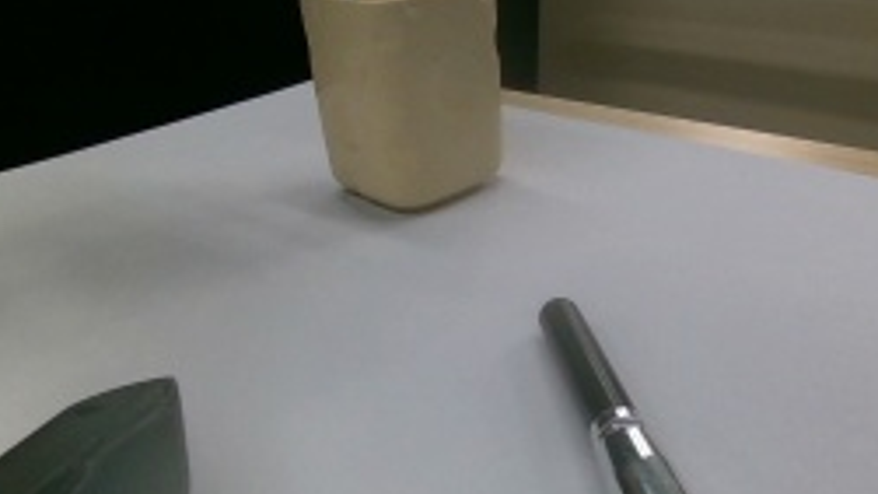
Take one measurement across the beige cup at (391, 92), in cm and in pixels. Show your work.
True size ≈ 9.5 cm
Opposite edges: (321, 104), (497, 75)
Size in the image = √((497 − 321)² + (104 − 75)²) = 178 px
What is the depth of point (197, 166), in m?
0.51
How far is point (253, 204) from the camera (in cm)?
44.3
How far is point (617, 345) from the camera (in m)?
0.29
